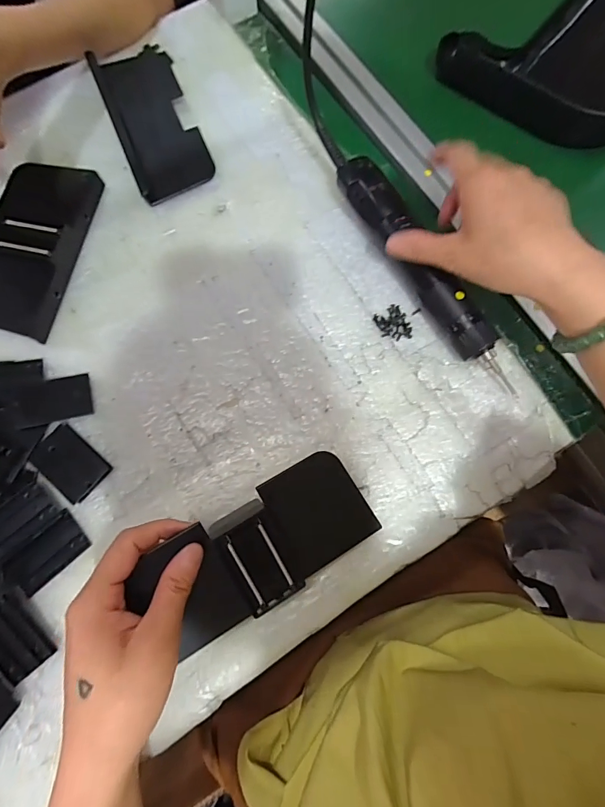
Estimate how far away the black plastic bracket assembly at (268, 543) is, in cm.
26.8
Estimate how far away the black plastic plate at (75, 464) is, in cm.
30.9
